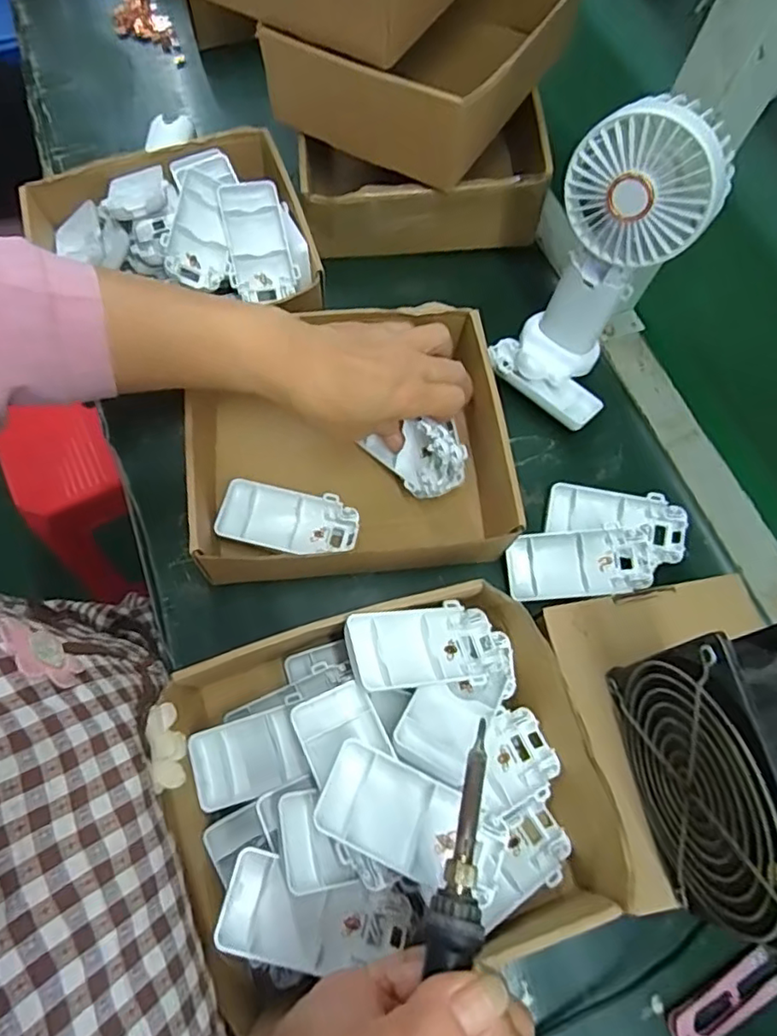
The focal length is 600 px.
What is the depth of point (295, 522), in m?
0.41
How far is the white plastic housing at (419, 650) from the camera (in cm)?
35.3
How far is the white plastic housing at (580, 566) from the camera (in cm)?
42.0
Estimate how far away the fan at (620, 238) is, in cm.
40.3
